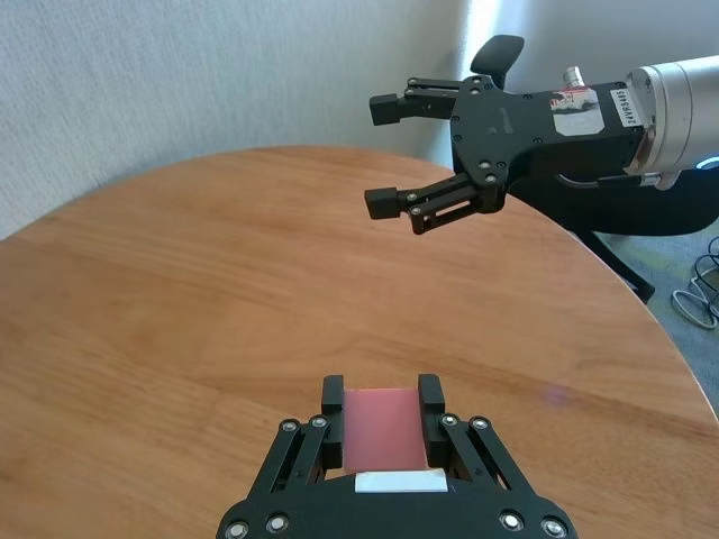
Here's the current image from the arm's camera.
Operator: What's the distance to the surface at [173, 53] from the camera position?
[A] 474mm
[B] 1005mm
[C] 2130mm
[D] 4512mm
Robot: A
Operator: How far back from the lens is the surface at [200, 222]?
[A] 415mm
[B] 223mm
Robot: A
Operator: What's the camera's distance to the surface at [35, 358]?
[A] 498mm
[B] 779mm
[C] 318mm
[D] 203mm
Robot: C
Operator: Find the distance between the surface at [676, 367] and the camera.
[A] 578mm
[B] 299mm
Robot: B
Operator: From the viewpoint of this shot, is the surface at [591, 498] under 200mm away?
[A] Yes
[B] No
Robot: B
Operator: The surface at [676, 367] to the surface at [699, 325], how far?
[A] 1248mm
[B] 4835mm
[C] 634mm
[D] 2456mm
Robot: A
